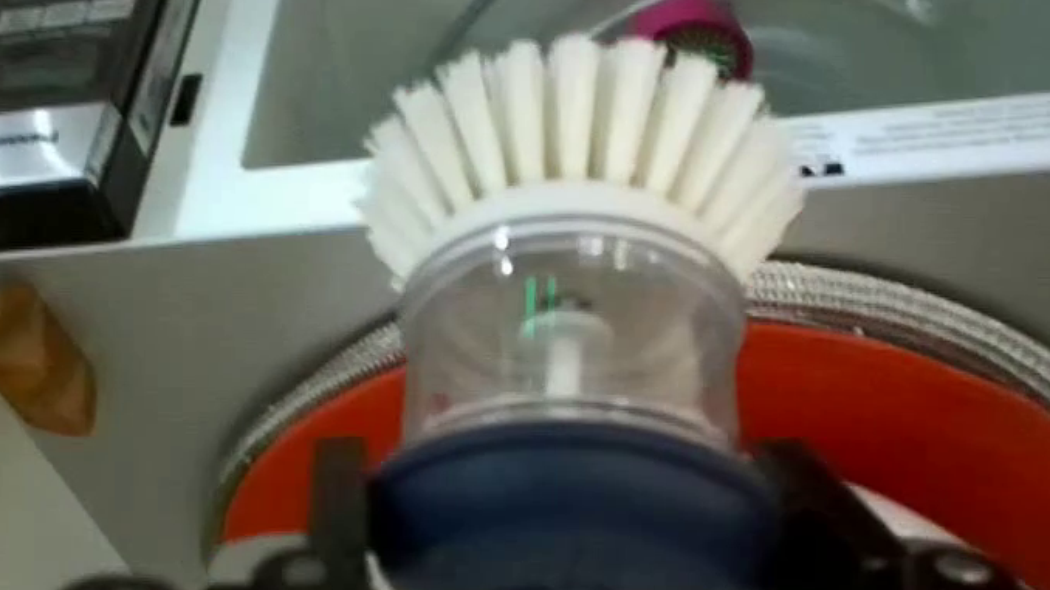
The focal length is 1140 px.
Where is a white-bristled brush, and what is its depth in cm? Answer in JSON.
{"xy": [586, 129], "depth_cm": 16.7}
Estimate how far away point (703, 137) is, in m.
0.170
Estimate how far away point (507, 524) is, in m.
0.139
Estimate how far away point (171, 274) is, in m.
0.402
